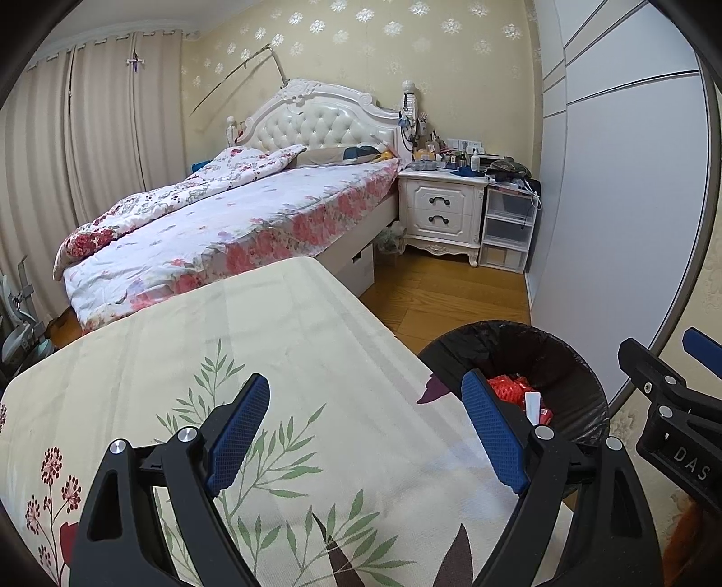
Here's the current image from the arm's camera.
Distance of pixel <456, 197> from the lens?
It's about 1481 mm away.
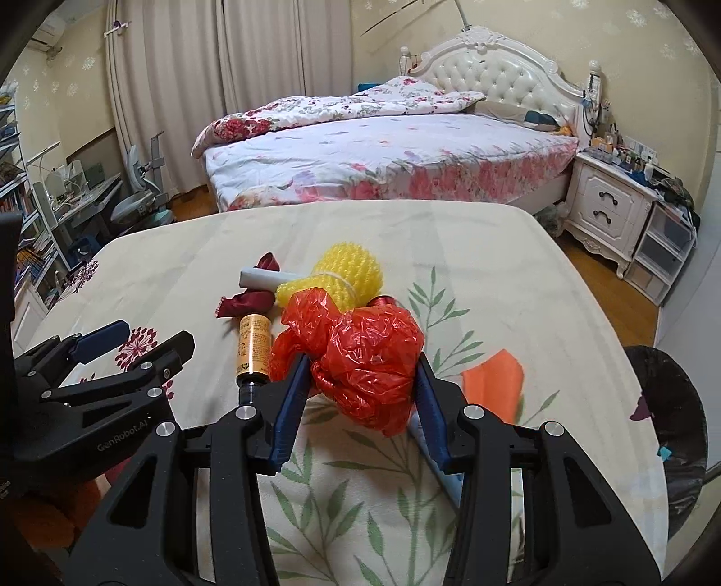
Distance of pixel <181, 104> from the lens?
It's about 1675 mm away.
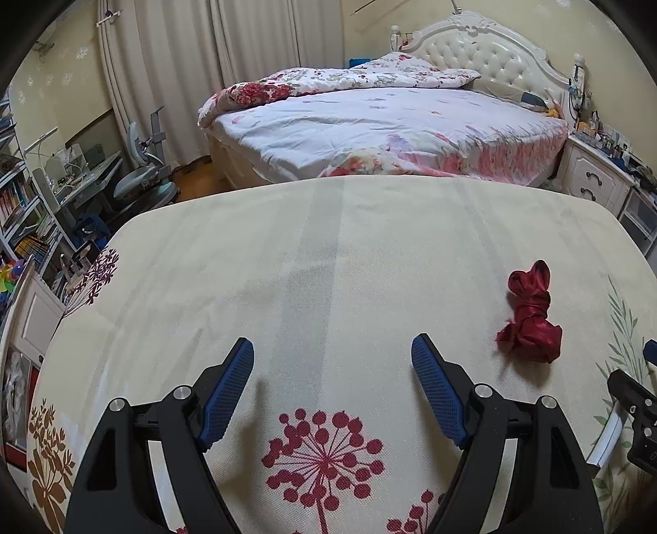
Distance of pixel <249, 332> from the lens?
It's about 146 mm away.
